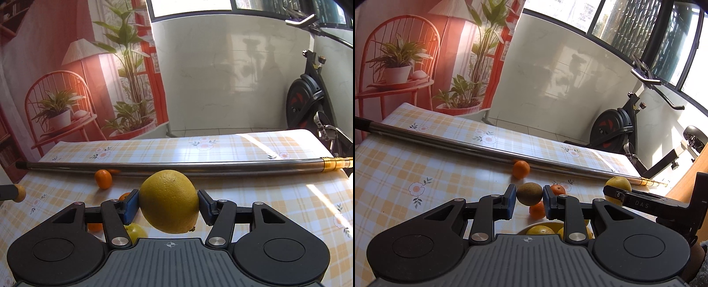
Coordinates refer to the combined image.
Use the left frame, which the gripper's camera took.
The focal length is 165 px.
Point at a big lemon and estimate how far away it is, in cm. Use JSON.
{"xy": [169, 201], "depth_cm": 11.2}
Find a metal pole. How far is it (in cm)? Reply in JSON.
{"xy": [221, 169], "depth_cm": 27.6}
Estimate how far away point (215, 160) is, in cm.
33.2
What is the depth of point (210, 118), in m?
1.37
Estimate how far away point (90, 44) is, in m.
0.70
